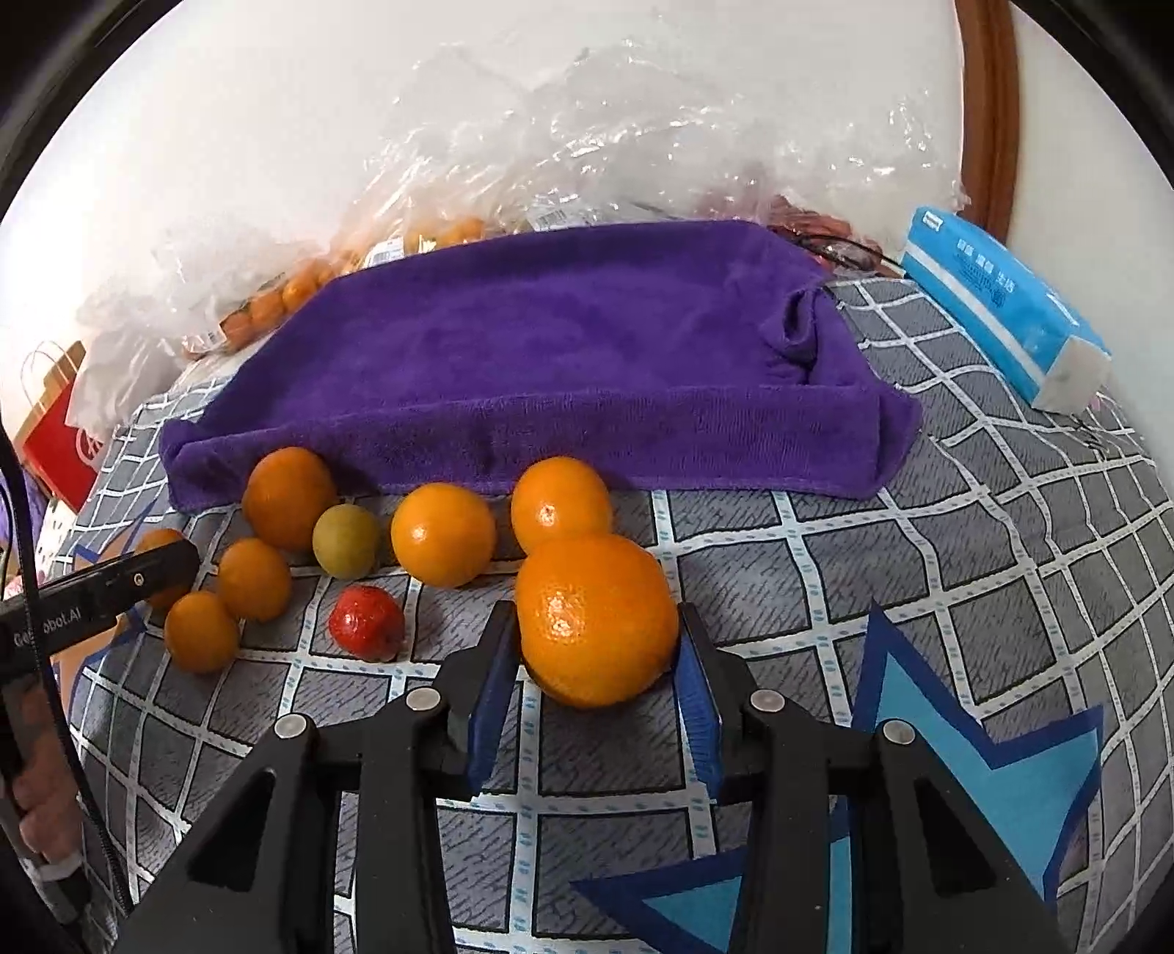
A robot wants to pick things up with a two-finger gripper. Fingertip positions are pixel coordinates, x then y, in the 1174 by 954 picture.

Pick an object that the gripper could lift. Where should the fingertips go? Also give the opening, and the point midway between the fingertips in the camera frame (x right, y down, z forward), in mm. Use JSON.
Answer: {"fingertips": [[318, 611], [449, 652]], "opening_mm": 55, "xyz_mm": [-68, 41, 125]}

